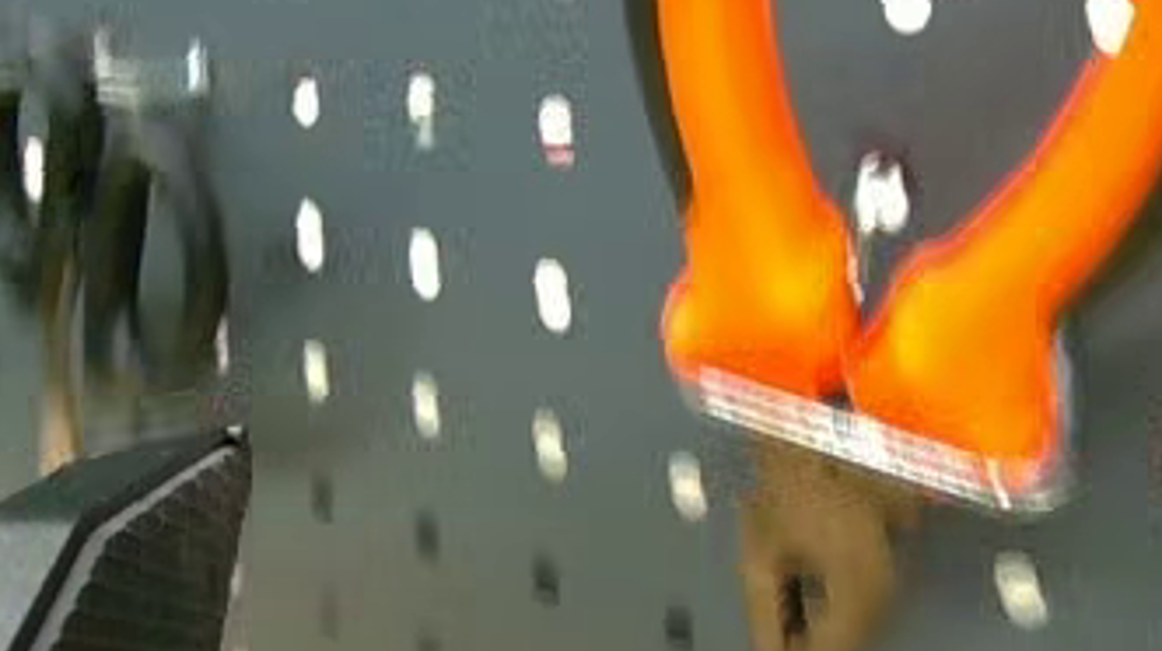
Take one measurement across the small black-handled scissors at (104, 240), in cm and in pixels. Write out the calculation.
Real size ≈ 6.2 cm
Opposite edges: (50, 39), (146, 393)
Size in pixels = √((146 - 50)² + (393 - 39)²) = 367 px
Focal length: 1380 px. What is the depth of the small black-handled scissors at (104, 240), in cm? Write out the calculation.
Depth = focal length · real size / size in pixels = 1380 · 6.2 / 367 = 23.3 cm
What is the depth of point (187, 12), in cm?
21.6
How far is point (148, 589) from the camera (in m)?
0.083
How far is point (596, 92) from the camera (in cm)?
17.8
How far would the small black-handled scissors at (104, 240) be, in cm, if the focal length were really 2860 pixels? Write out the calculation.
Depth = focal length · real size / size in pixels = 2860 · 6.2 / 367 = 48.3 cm
